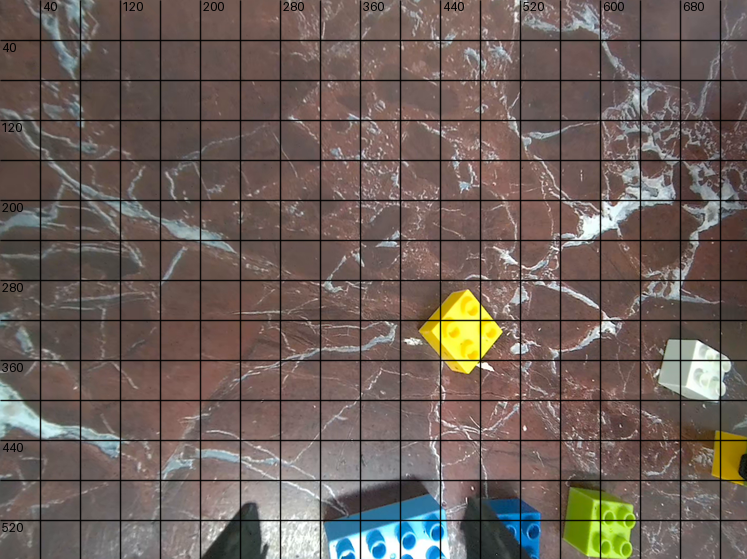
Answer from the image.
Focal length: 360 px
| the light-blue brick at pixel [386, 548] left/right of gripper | Right. |
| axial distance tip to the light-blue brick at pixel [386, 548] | 4.7 centimeters. |
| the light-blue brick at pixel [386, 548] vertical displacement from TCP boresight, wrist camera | 9.1 centimeters down. |
